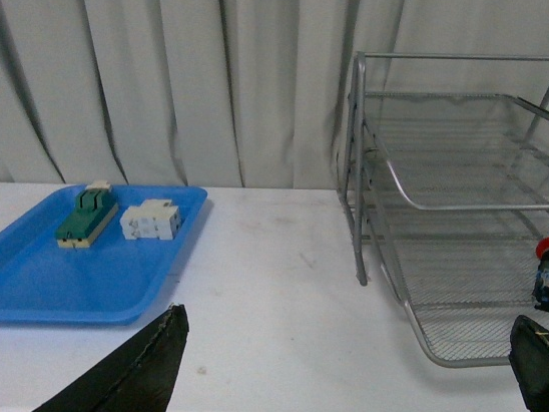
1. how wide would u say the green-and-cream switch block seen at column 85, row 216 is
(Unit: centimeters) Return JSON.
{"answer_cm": 6}
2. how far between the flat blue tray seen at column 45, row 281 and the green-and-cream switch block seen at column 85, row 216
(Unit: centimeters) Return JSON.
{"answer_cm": 11}
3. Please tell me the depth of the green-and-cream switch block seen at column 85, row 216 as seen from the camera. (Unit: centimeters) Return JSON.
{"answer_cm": 58}
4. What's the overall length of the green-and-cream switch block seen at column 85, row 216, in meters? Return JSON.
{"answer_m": 0.12}
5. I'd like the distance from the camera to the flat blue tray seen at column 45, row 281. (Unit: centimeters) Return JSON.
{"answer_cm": 51}
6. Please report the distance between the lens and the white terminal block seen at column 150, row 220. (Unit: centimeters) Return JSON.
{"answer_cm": 57}
